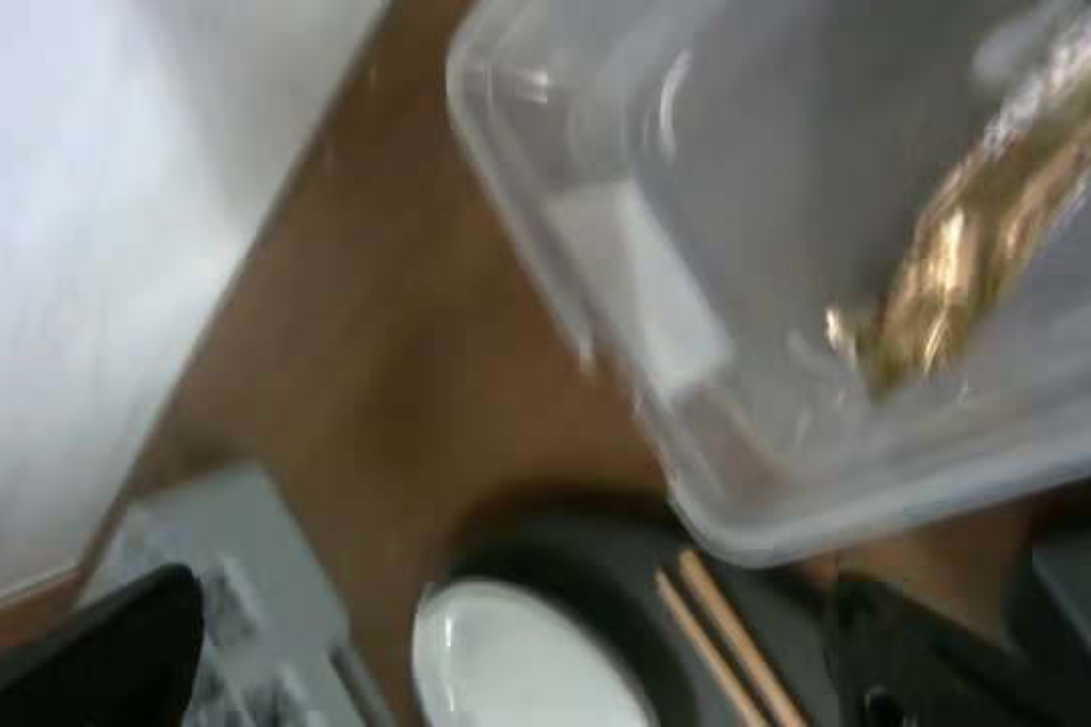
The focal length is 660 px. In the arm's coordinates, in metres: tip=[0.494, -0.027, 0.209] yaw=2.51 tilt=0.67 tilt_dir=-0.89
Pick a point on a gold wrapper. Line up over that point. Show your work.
Gold wrapper: pixel (993, 213)
Where the gripper would land: (834, 343)
Error right in the picture ~ 0.043 m
Error up in the picture ~ 0.051 m
Picture right, in the arm's axes = (cos(yaw), sin(yaw)) = (cos(2.51), sin(2.51)) = (-0.807, 0.590)
Picture up, in the arm's axes = (-sin(yaw), cos(yaw)) = (-0.590, -0.807)
Move = error right * picture right + error up * picture up = 0.043 * (-0.807, 0.590) + 0.051 * (-0.590, -0.807) = (-0.065, -0.016) m
Goal = tip + move = (0.494, -0.027) + (-0.065, -0.016) = (0.429, -0.043) m
Distance to move = sqrt((-0.065)**2 + (-0.016)**2) = 0.067 m
Already lined up (within 0.02 m)? 0.067 >= 0.02, so no
